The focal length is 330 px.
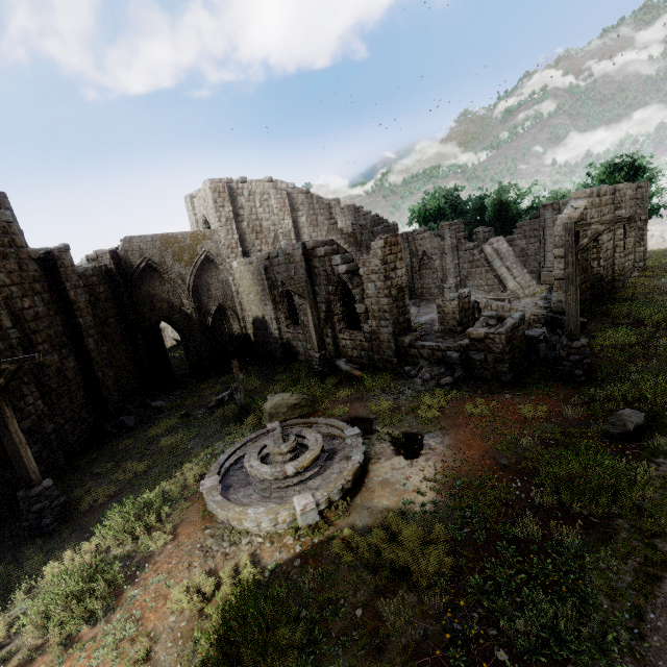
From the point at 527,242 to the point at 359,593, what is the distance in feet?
94.7

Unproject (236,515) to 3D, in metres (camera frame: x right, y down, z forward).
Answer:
(-2.03, 3.79, 6.95)

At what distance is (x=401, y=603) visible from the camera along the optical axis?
507 centimetres

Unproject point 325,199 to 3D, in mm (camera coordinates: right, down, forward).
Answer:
(-715, -12254, 30516)

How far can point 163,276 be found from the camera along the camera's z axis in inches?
870

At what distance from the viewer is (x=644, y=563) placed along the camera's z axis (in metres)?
4.84

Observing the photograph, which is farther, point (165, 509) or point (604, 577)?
point (165, 509)

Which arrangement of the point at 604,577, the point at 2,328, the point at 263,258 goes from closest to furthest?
1. the point at 604,577
2. the point at 2,328
3. the point at 263,258

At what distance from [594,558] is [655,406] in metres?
5.11

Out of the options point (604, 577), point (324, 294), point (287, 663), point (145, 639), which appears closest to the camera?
point (287, 663)

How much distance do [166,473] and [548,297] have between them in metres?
23.0

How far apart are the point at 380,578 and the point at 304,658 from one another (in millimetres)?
1553

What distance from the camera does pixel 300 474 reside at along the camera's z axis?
8172mm

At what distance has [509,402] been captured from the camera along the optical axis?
993cm

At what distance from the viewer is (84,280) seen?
1702cm

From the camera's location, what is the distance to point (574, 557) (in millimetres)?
5230

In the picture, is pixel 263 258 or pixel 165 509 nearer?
pixel 165 509

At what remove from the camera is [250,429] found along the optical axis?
1205cm

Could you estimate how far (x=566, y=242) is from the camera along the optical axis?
976 cm

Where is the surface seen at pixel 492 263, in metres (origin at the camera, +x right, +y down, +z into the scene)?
(11.50, -5.09, 24.12)

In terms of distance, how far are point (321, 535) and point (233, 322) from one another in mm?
21266

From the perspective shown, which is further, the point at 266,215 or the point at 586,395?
the point at 266,215

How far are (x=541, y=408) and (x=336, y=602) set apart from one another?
285 inches
